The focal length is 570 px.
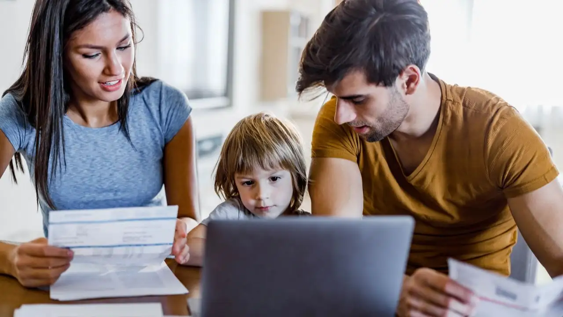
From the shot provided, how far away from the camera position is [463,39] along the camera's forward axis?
145 inches

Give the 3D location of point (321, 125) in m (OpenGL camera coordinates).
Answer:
(0.10, 0.09, -1.45)

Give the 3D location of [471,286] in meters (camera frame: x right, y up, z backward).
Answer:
(0.27, -0.18, -0.82)

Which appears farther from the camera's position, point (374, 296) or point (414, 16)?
point (414, 16)

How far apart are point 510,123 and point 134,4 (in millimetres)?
1916

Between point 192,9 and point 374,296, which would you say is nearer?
point 374,296

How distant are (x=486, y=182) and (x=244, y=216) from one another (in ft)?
1.96

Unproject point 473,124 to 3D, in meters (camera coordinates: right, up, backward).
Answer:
(0.44, 0.08, -1.29)

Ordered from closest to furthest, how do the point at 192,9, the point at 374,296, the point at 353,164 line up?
the point at 374,296
the point at 353,164
the point at 192,9

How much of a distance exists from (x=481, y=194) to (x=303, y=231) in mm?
724

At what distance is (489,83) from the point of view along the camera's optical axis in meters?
3.62

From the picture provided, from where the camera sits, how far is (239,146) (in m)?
1.42

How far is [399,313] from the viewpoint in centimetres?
100

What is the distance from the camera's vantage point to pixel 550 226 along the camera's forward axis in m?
1.17

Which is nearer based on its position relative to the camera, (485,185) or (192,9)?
(485,185)

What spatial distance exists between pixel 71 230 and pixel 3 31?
136 cm

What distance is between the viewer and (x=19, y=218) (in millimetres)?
2143

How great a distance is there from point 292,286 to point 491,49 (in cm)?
323

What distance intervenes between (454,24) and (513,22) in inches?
14.1

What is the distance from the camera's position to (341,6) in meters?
1.27

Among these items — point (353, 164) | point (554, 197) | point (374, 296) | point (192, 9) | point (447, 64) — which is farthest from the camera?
point (447, 64)

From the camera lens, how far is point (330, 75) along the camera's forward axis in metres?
1.23

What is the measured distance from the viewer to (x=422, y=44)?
1.26 meters
